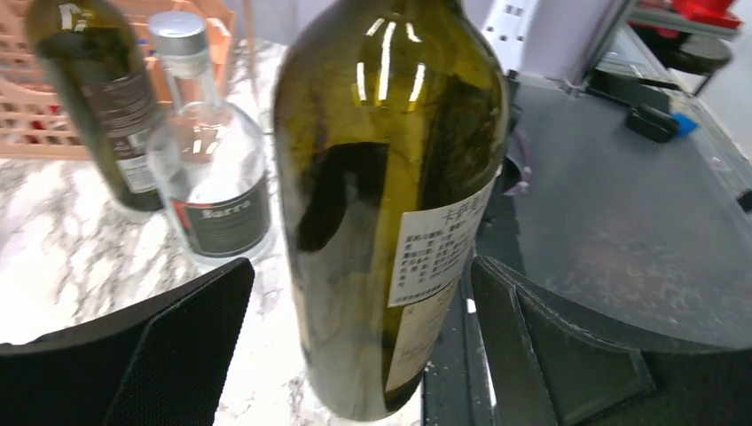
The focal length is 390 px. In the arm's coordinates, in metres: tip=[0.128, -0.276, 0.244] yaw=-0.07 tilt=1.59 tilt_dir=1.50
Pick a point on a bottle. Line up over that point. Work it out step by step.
Bottle: pixel (393, 102)
Spot straight below the gripper: (360, 266)
Error right in the picture: about 0.001 m
Error up in the picture: about -0.008 m, after correcting for the viewing angle (in raw pixels, the point is above the landing spot)
Picture right, in the arm's axes = (cos(yaw), sin(yaw)) = (cos(-0.07), sin(-0.07)) = (0.998, -0.070)
Picture up, in the arm's axes = (-sin(yaw), cos(yaw)) = (0.070, 0.998)
Move = error right * picture right + error up * picture up = 0.001 * (0.998, -0.070) + (-0.008) * (0.070, 0.998) = (0.000, -0.008) m
Target = tip + move = (0.128, -0.276) + (0.000, -0.008) = (0.128, -0.284) m
Length of the move = sqrt(0.000^2 + (-0.008)^2) = 0.008 m
Lined up before moving (within 0.02 m)? 0.008 < 0.02, so yes
